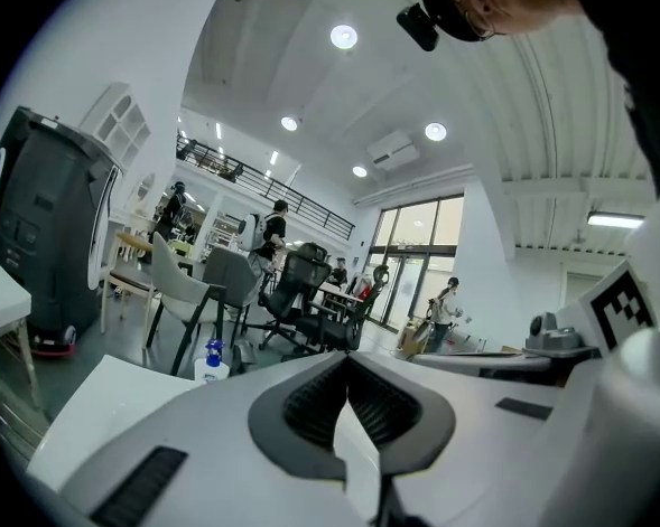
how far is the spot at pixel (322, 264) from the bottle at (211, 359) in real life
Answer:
1.39 meters.
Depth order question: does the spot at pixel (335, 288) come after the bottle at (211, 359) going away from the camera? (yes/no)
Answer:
Yes.
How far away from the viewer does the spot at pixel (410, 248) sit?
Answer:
4.63 meters.
